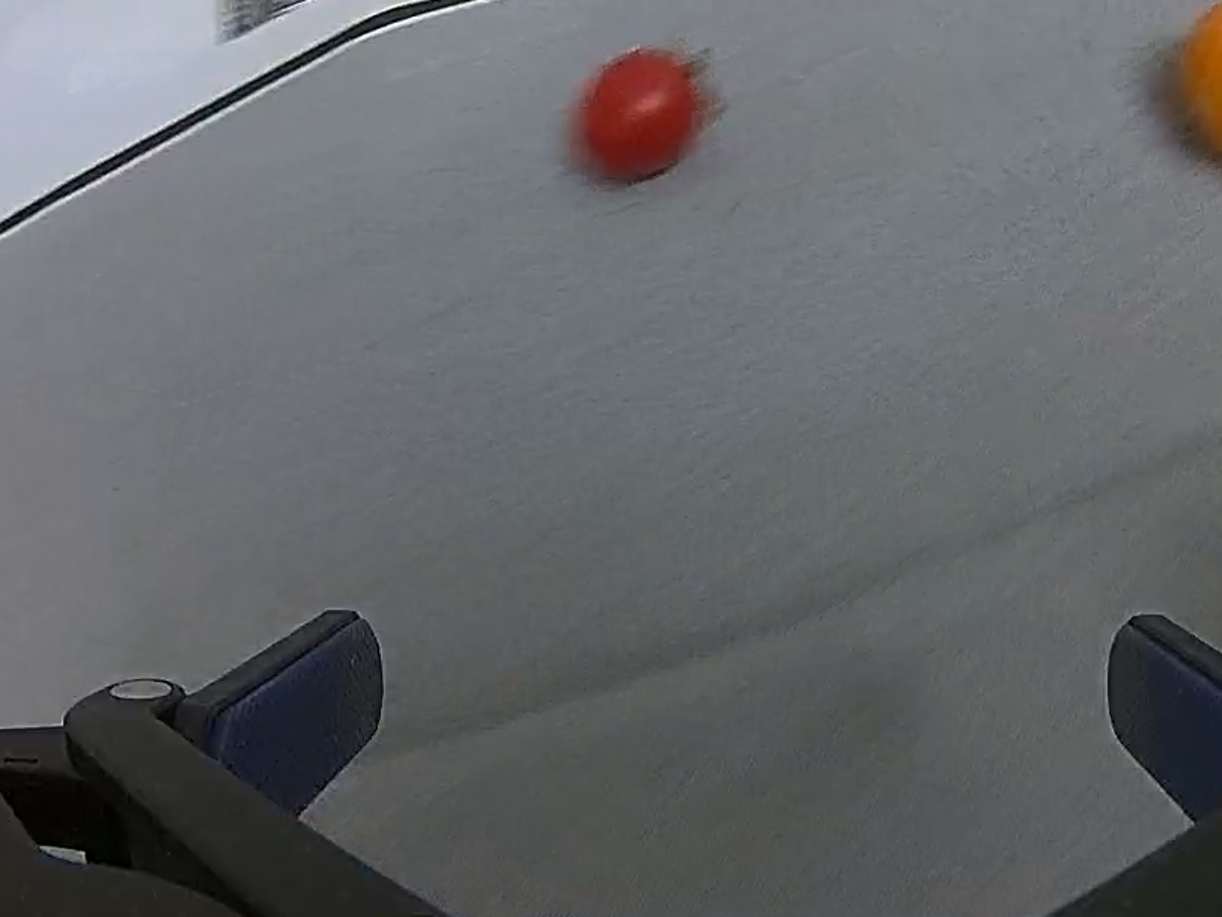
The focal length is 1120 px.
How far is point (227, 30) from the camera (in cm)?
33.7
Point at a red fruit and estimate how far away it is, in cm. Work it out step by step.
Pixel: (646, 104)
Endpoints: (601, 174), (681, 55)
Size in pixels = sqrt((681 - 601)**2 + (174 - 55)**2) = 143 px
True size ~ 3.5 cm
Depth = focal length * true size / size in pixels = 1120 * 3.5 / 143 = 27.4 cm
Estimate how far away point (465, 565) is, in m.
0.240
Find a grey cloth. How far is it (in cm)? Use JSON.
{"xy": [747, 505], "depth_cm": 23.8}
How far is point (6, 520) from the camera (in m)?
0.263
